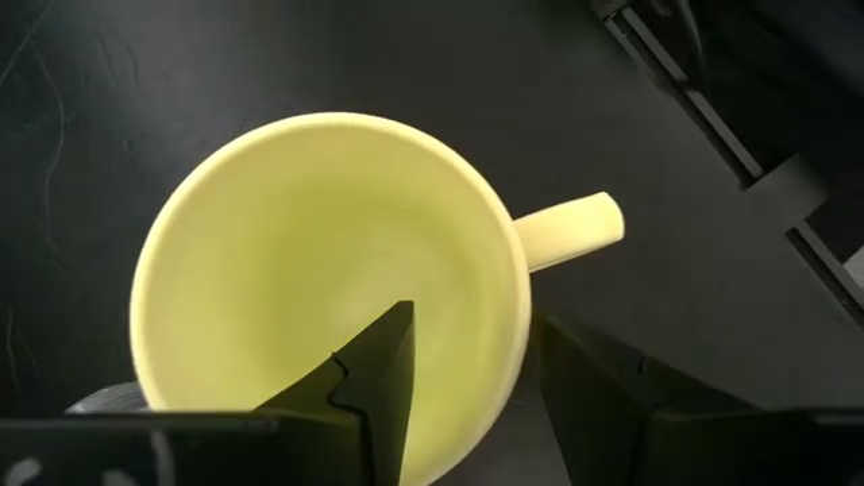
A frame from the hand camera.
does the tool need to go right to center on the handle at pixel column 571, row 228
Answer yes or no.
yes

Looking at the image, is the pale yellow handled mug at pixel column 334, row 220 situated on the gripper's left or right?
left

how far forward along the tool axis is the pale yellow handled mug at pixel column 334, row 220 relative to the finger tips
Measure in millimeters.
34

